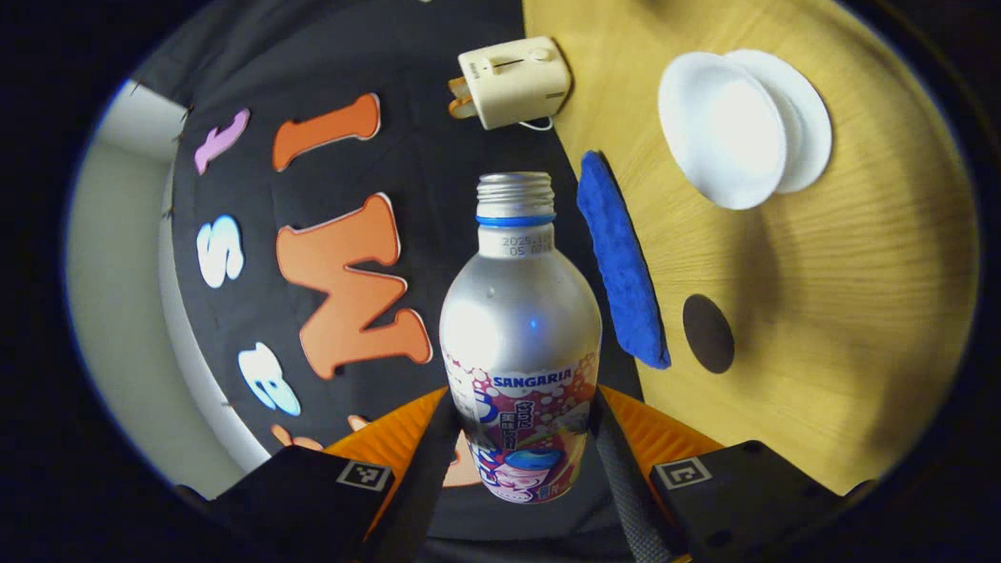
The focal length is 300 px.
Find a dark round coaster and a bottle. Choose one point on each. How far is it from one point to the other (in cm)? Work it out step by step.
Dark round coaster: pixel (710, 337), depth ≈ 23.6 cm
Bottle: pixel (520, 328), depth ≈ 9.2 cm
Difference in the image plane ≈ 18.8 cm
Depth difference = 23.6 − 9.2 = 14.4 cm
Total distance = √(difference in the image plane² + depth difference²) = √(18.8² + 14.4²) = 23.7 cm
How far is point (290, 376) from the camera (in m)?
0.548
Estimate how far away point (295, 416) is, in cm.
55.2
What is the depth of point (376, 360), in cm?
53.0
